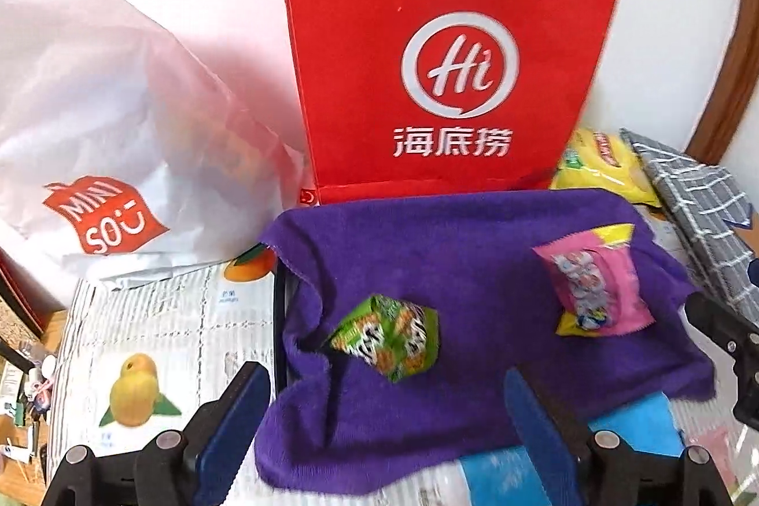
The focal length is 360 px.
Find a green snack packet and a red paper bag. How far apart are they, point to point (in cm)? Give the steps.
Green snack packet: at (387, 337), depth ≈ 21.7 cm
Red paper bag: at (445, 67), depth ≈ 21.3 cm
Difference in the image plane ≈ 18.5 cm
Depth difference = 21.7 − 21.3 = 0.4 cm
Total distance = √(difference in the image plane² + depth difference²) = √(18.5² + 0.4²) = 18.5 cm
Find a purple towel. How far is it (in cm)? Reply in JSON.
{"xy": [452, 241], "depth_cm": 31.3}
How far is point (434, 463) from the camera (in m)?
0.183
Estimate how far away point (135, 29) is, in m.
0.135
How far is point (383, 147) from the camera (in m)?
0.265
